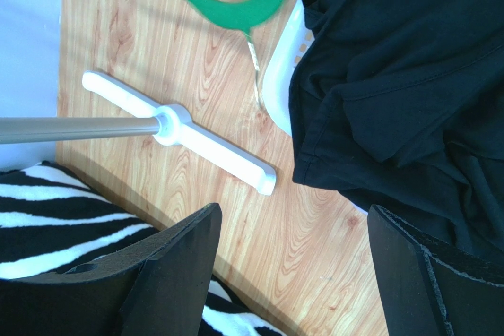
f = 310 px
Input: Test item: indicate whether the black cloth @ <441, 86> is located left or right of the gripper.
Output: Right.
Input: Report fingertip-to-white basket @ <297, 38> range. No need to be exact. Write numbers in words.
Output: Six inches.
